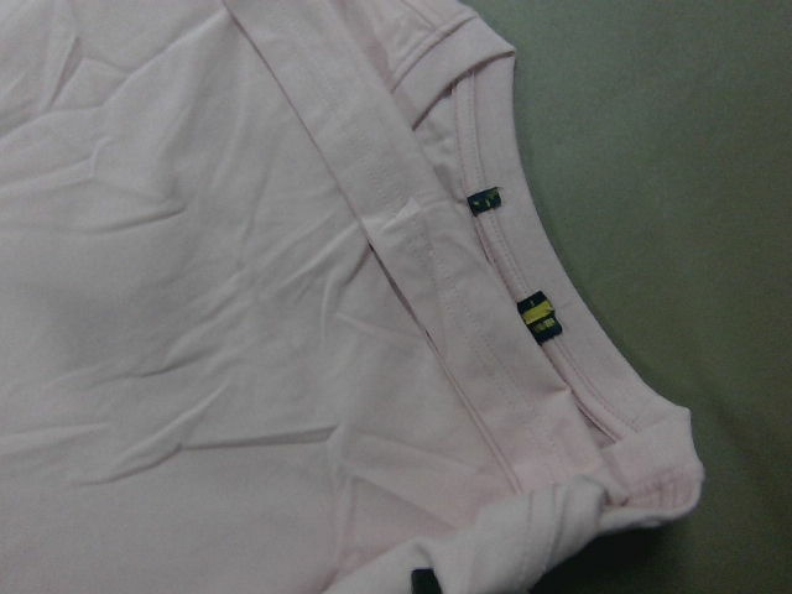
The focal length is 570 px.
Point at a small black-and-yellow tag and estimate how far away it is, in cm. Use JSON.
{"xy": [541, 313], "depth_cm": 22.3}
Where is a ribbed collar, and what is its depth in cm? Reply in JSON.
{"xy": [489, 137], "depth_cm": 22.8}
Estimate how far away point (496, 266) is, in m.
0.227
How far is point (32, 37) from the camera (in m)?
0.267
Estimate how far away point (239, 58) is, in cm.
24.7
